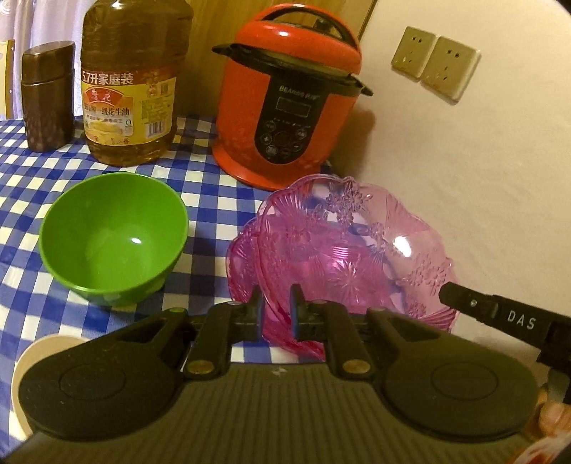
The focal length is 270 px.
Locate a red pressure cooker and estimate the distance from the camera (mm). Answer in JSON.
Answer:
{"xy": [289, 96], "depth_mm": 307}

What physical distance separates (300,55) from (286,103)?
69 mm

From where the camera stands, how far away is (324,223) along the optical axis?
0.240m

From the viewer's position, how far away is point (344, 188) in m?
0.249

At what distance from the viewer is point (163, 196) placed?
258 mm

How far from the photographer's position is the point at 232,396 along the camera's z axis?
0.050 m

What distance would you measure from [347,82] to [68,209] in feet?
1.249

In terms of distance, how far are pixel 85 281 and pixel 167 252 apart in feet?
0.313

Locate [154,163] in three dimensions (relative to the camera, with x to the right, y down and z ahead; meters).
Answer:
(-0.203, -0.103, 0.395)

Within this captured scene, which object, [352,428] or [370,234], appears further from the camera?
[370,234]

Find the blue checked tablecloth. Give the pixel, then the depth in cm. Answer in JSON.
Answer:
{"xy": [213, 192], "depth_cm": 38.8}

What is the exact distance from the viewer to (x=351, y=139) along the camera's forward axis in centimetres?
50.5

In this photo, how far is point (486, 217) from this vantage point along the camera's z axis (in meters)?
0.240

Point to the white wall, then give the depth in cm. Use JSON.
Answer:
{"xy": [481, 178], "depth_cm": 24.5}

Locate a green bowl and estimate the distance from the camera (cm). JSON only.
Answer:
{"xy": [114, 235], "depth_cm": 26.4}

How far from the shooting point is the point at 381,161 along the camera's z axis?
1.390ft

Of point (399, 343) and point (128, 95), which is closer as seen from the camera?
point (399, 343)

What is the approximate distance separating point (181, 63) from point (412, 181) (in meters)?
0.389

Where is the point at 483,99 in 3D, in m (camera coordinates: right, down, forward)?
(0.253, -0.158, 0.228)

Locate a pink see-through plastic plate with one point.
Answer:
(342, 250)

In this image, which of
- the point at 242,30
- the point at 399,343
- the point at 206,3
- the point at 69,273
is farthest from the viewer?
the point at 206,3

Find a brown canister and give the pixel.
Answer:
(48, 96)

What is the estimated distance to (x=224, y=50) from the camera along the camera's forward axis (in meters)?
0.323
